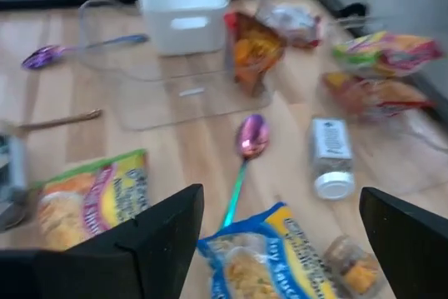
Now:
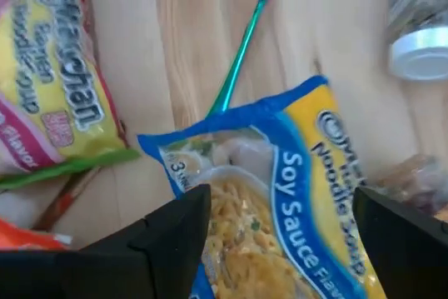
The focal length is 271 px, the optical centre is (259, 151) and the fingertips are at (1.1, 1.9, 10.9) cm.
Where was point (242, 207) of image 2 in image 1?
[252, 270]
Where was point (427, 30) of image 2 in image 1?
[328, 173]
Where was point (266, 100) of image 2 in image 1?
[254, 217]
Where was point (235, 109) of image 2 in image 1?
[237, 223]
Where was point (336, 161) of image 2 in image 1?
[296, 241]
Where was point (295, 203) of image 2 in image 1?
[279, 265]
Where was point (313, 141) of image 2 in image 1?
[283, 233]
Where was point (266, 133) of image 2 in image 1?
[257, 231]
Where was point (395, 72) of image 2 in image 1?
[319, 195]
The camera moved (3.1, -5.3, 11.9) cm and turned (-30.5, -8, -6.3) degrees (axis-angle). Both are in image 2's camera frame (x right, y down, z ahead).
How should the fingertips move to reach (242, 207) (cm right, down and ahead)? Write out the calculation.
Match in image 1: (252, 270)
Lens distortion: small
With the camera's turn undone = (252, 270) rotated by (30.5, 8, 6.3) degrees = (285, 120)
Shift in y = 120 - 207 = -87 px
Pixels from centre = 120 - 151 = -31 px
Depth = (focal length * move down - pixels from centre * move ahead) / shift = (271 * (-5.3) - (-31) * 11.9) / (-87) = (-1436.3 - (-368.9)) / (-87) = -1067.4 / (-87) = 12.3 cm
Right of the camera = (x - centre x) * depth / focal length = (242 - 259) * 12.3 / 271 = -0.8 cm
Down from the camera = (y - centre y) * depth / focal length = (207 - 151) * 12.3 / 271 = 2.5 cm
Offset = (right, down, depth) - fingertips = (-0.8, 2.5, 12.3) - (1.1, 1.9, 10.9) = (-1.9, 0.6, 1.4) cm
Between the fingers? maybe
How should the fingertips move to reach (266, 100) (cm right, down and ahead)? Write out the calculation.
Match in image 1: (254, 217)
Lens distortion: small
With the camera's turn undone = (254, 217) rotated by (30.5, 8, 6.3) degrees = (294, 70)
Shift in y = 70 - 100 = -30 px
Pixels from centre = 70 - 151 = -81 px
Depth = (focal length * move down - pixels from centre * move ahead) / shift = (271 * (-5.3) - (-81) * 11.9) / (-30) = (-1436.3 - (-963.9)) / (-30) = -472.4 / (-30) = 15.7 cm
Right of the camera = (x - centre x) * depth / focal length = (266 - 259) * 15.7 / 271 = 0.4 cm
Down from the camera = (y - centre y) * depth / focal length = (100 - 151) * 15.7 / 271 = -3.0 cm
Offset = (right, down, depth) - fingertips = (0.4, -3.0, 15.7) - (1.1, 1.9, 10.9) = (-0.7, -4.9, 4.8) cm
Between the fingers? no
